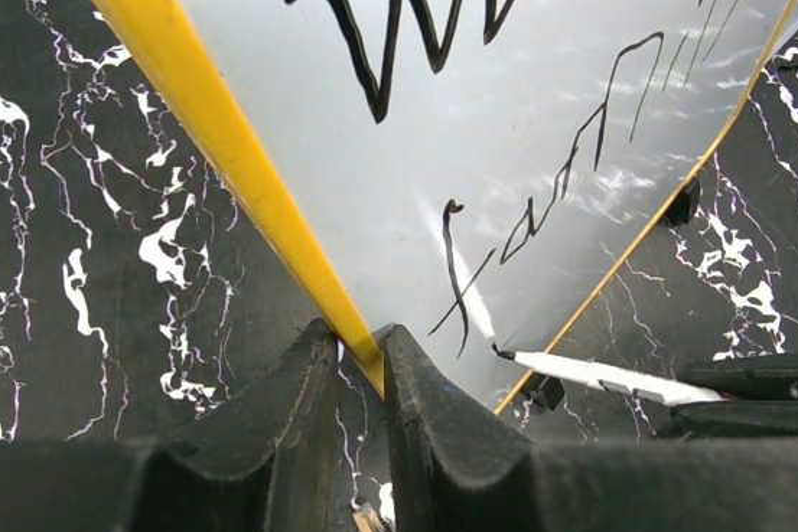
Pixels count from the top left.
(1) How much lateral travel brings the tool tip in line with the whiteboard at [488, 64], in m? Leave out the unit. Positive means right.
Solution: 0.023
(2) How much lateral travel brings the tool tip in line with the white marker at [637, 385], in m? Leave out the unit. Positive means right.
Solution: 0.107
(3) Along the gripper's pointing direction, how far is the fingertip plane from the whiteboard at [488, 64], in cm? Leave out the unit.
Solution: 1.2
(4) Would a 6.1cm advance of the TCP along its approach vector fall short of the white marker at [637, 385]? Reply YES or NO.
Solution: NO.
